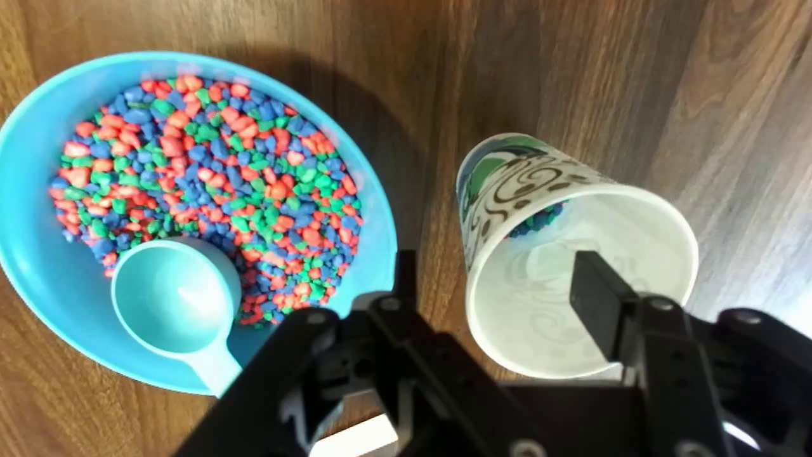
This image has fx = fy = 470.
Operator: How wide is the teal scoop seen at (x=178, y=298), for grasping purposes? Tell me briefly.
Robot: 0.06 m or so.
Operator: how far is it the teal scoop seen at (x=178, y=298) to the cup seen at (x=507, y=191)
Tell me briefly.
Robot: Close to 0.18 m.
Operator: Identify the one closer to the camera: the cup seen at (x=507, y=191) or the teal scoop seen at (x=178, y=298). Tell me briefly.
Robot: Should be the cup.
